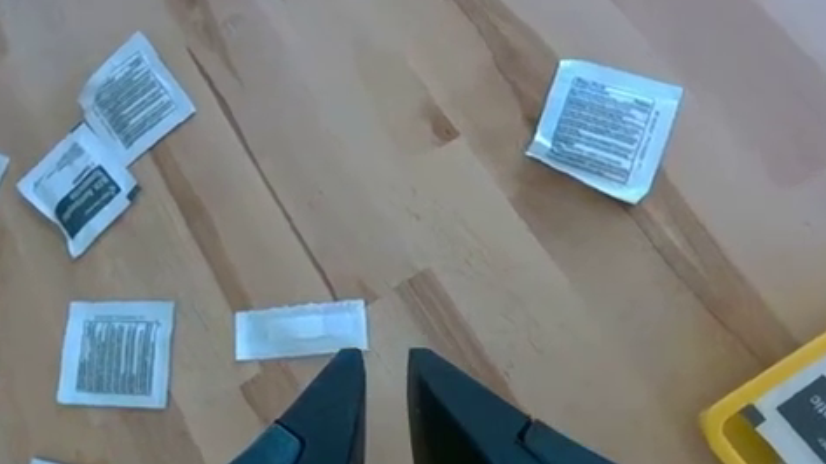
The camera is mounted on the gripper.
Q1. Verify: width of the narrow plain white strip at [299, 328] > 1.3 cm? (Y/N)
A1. Y

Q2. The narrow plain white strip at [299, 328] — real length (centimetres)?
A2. Best guess, 6.1 cm.

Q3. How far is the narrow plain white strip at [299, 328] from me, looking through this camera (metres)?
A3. Estimated at 0.255 m.

